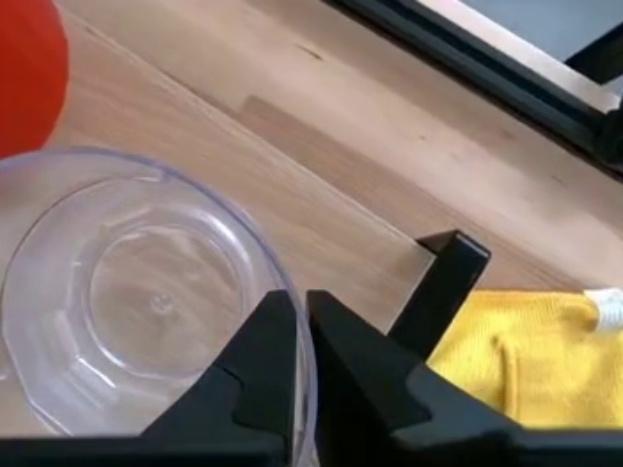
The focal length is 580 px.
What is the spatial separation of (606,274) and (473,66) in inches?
5.48

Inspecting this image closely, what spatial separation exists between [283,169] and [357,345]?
0.25 m

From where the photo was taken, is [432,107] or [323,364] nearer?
[323,364]

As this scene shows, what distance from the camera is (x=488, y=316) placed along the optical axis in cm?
32.5

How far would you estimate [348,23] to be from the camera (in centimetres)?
33.9

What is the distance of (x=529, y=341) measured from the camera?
1.058 ft

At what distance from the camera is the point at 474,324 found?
32.2 centimetres

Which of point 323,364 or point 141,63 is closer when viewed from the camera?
point 323,364

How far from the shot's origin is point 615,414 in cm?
32.1

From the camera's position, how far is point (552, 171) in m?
0.34

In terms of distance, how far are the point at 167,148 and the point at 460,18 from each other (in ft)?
0.60

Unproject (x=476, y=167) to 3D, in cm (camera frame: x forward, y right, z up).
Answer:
(34.0, 9.3, 3.8)

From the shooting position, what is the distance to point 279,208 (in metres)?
0.33

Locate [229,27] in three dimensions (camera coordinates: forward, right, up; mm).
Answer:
(334, -49, 122)

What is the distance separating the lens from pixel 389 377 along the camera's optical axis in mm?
73

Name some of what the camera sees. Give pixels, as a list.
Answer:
- clear glass (87,315)

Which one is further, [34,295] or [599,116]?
[599,116]

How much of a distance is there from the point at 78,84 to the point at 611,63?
0.32 metres
